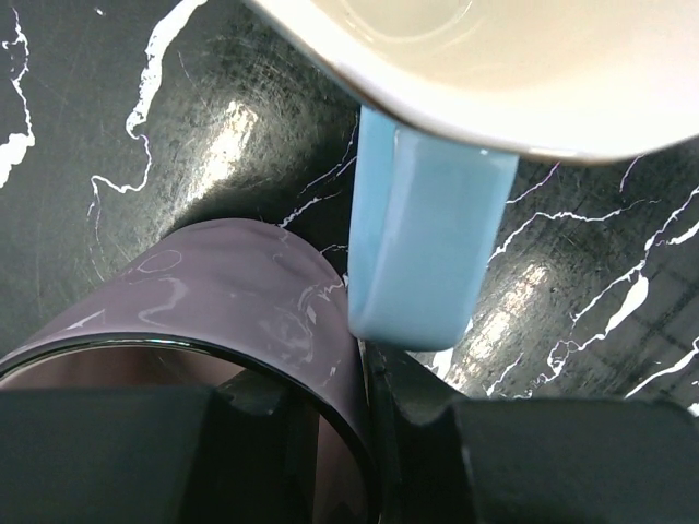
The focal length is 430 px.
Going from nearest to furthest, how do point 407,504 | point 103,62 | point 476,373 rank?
point 407,504 → point 103,62 → point 476,373

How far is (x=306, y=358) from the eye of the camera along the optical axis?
8.4 centimetres

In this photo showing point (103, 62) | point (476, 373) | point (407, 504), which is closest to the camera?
point (407, 504)

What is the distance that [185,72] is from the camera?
134 mm

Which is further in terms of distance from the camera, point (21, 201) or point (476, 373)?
point (476, 373)

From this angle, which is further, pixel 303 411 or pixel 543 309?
pixel 543 309

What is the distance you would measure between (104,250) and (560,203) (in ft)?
0.555

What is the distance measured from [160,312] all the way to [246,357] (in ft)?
0.062

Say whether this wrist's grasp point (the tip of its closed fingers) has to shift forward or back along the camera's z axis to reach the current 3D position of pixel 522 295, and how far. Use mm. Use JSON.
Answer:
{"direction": "forward", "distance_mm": 21}

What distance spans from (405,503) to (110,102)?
5.65 inches

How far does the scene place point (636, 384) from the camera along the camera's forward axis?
191 millimetres

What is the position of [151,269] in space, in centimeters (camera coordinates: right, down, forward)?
(-4.7, 0.1, 9.9)

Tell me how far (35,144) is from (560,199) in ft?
0.603

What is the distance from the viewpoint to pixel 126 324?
76 mm

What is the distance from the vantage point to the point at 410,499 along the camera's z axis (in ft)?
0.213

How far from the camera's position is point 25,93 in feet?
0.442

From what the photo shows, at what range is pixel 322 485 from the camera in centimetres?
11.4

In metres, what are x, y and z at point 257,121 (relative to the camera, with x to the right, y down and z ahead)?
(-0.031, -0.048, 0.141)

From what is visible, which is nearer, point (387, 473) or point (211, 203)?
point (387, 473)

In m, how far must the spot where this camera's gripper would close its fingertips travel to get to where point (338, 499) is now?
0.057

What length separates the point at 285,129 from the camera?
0.467 ft

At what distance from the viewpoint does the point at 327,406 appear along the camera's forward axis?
79mm

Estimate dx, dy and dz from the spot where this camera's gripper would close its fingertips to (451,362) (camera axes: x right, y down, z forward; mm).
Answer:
(45, 22, 32)

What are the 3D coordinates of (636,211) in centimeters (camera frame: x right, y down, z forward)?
(10.8, -2.1, 15.9)

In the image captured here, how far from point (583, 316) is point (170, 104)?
176 millimetres

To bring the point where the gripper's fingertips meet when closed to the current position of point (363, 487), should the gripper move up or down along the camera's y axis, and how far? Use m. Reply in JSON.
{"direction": "down", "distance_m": 0.031}

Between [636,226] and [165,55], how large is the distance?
178 millimetres
